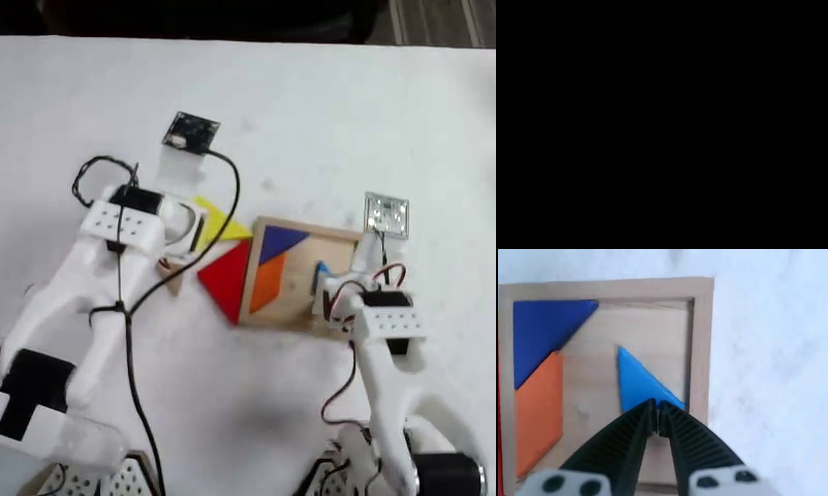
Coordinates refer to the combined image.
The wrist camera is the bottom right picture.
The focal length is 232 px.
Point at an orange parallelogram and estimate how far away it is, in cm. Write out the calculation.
Position in the image: (536, 413)
Edges: (516, 415), (562, 415)
Apparent size = 562 − 516 = 46 px
Actual size ≈ 2.7 cm
Distance = focal length × actual size ÷ apparent size = 232 × 2.7 ÷ 46 = 13.6 cm
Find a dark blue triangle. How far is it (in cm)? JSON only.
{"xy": [545, 328], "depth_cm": 13.4}
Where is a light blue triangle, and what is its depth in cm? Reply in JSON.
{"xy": [637, 380], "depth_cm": 13.2}
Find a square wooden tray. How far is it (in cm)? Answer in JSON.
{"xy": [701, 351], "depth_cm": 12.7}
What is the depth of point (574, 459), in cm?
8.5
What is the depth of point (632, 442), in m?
0.096
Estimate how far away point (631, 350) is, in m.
0.134
